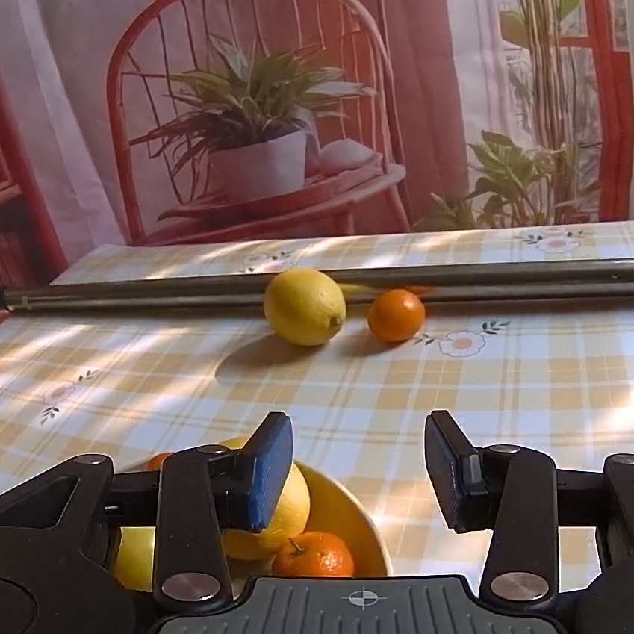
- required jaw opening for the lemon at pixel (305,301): 60 mm.
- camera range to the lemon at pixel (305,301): 386 mm.
